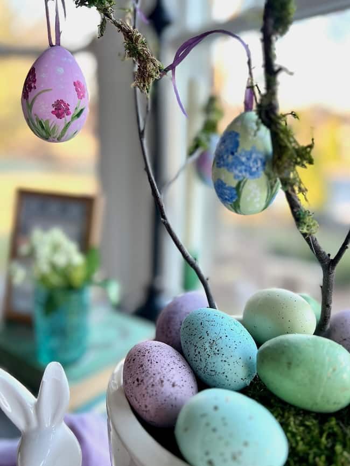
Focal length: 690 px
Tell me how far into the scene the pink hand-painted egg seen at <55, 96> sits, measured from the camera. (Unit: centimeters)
It's roughly 43.3 centimeters from the lens.

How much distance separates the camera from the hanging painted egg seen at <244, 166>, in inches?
Around 15.5 inches.

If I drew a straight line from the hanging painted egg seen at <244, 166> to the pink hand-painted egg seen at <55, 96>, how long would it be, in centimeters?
13.1 centimeters or so.

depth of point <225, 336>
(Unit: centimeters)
Estimated at 41.9 centimeters.

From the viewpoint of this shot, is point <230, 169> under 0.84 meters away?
Yep.

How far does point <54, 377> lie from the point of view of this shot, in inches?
Maybe 17.1 inches.

